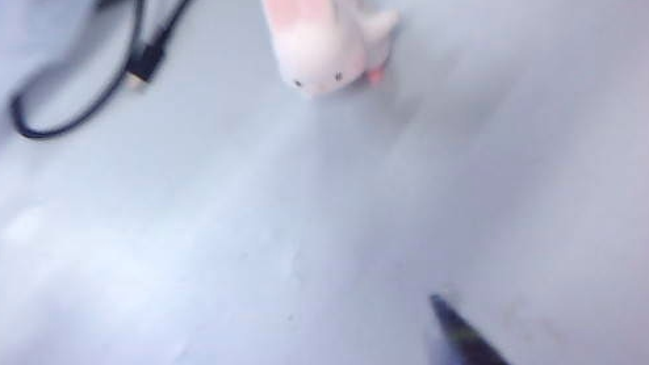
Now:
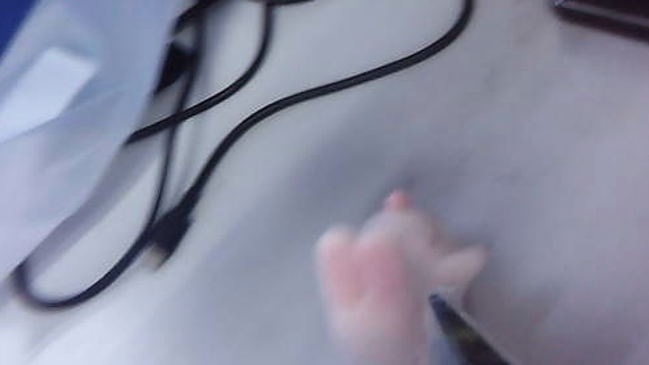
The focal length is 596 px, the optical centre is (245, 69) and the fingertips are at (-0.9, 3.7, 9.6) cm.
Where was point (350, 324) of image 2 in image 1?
[289, 42]
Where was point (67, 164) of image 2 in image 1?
[50, 6]
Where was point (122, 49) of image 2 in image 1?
out of view
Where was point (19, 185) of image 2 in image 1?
[8, 29]
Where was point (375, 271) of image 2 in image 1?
out of view
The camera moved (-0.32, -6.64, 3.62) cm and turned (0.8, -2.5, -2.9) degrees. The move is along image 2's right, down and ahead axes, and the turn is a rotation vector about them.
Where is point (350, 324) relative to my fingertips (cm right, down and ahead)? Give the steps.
Match in image 1: (289, 42)
Lens distortion: small
Without the rotation = (289, 42) rotated by (-0.8, 2.5, 2.9) degrees = (316, 53)
Disparity in y = 53 - 324 = -271 px
Pixels from centre = 53 - 69 = -16 px
Depth = (focal length * move down - pixels from centre * move ahead) / disparity = (596 * (-6.64) - (-16) * 3.62) / (-271) = (-3957.44 - (-57.92)) / (-271) = -3899.52 / (-271) = 14.4 cm
Right of the camera = (x - centre x) * depth / focal length = (350 - 245) * 14.4 / 596 = 2.5 cm
Down from the camera = (y - centre y) * depth / focal length = (324 - 69) * 14.4 / 596 = 6.2 cm
Offset = (right, down, depth) - fingertips = (2.5, 6.2, 14.4) - (-0.9, 3.7, 9.6) = (3.4, 2.5, 4.8) cm
Between the fingers? no
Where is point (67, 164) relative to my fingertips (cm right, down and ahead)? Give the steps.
Match in image 1: (50, 6)
Lens distortion: small
Without the rotation = (50, 6) rotated by (-0.8, 2.5, 2.9) degrees = (82, 6)
Disparity in y = 6 - 164 = -158 px
Pixels from centre = 6 - 69 = -63 px
Depth = (focal length * move down - pixels from centre * move ahead) / disparity = (596 * (-6.64) - (-63) * 3.62) / (-158) = (-3957.44 - (-228.06)) / (-158) = -3729.38 / (-158) = 23.6 cm
Right of the camera = (x - centre x) * depth / focal length = (67 - 245) * 23.6 / 596 = -7.0 cm
Down from the camera = (y - centre y) * depth / focal length = (164 - 69) * 23.6 / 596 = 3.8 cm
Offset = (right, down, depth) - fingertips = (-7.0, 3.8, 23.6) - (-0.9, 3.7, 9.6) = (-6.1, 0.1, 14.0) cm
Between the fingers? no
